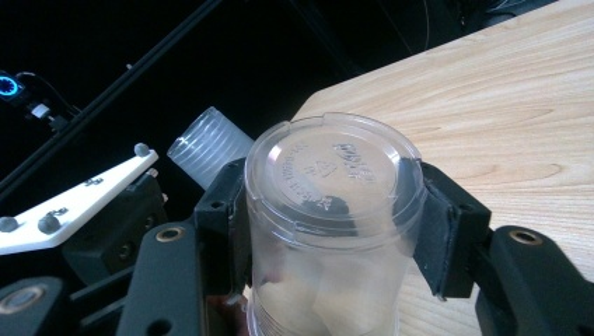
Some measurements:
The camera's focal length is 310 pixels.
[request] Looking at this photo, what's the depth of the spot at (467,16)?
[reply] The depth is 60.0 inches.
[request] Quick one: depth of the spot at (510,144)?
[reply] Approximately 9.9 inches.
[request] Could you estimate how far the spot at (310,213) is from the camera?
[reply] 3.2 inches.
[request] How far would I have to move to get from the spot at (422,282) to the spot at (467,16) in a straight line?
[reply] Somewhere around 68.4 inches.
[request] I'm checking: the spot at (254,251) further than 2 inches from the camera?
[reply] Yes
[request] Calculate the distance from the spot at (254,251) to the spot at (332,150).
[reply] Roughly 1.6 inches.
